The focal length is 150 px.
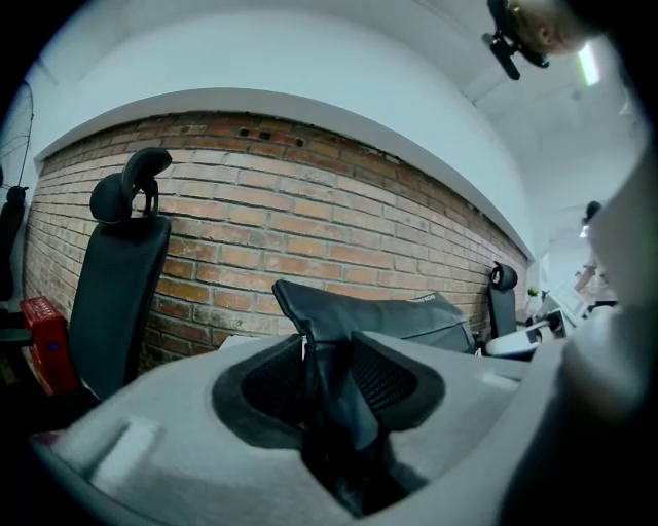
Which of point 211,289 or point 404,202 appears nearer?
point 211,289

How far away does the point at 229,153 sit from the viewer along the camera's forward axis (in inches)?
14.72

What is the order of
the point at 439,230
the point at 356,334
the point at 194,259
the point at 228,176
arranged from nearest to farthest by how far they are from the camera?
1. the point at 356,334
2. the point at 194,259
3. the point at 228,176
4. the point at 439,230

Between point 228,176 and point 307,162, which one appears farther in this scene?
point 307,162

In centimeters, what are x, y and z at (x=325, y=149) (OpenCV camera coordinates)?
(-1.2, -38.1, 45.9)

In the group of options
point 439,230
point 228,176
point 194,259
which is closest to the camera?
point 194,259

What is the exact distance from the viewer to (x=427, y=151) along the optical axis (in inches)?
16.58

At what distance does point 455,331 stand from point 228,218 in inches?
20.77

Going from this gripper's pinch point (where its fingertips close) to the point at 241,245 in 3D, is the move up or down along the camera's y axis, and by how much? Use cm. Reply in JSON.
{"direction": "up", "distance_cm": 9.8}

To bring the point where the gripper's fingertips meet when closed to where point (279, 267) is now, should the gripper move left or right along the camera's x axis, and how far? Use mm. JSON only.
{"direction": "left", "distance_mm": 143}

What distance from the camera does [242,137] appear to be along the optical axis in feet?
1.255

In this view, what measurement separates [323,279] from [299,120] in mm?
518

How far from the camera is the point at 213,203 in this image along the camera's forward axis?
36.3cm

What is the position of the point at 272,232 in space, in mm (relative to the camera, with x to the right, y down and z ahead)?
(-153, -80, 409)

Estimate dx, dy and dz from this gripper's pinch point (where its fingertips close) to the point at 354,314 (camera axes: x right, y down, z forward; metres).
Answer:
(0.012, -0.012, 0.006)

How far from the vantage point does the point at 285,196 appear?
16.57 inches

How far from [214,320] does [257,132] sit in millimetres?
595

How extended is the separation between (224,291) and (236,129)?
0.518 metres

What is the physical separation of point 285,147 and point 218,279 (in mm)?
449

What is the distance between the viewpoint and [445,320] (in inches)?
5.96

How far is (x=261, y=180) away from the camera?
40.3 centimetres

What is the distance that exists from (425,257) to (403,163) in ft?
1.314

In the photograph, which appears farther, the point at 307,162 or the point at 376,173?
the point at 376,173

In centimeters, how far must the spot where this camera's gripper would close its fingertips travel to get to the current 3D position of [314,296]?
3.4

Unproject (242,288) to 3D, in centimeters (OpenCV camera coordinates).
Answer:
(-23.2, 7.1, 38.1)

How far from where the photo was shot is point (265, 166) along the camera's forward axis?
0.406m

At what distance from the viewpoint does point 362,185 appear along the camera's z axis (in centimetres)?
49.2
